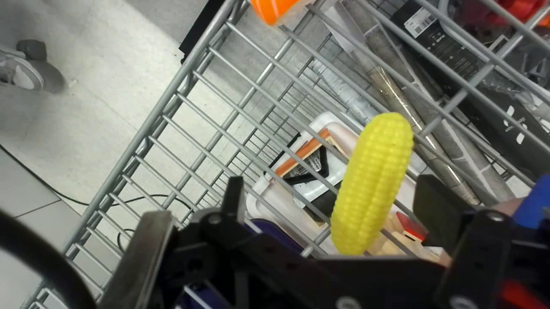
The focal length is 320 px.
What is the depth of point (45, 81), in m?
0.955
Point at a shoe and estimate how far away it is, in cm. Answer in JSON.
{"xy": [19, 75], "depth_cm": 90.9}
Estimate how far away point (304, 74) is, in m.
0.782
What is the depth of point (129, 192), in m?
1.035
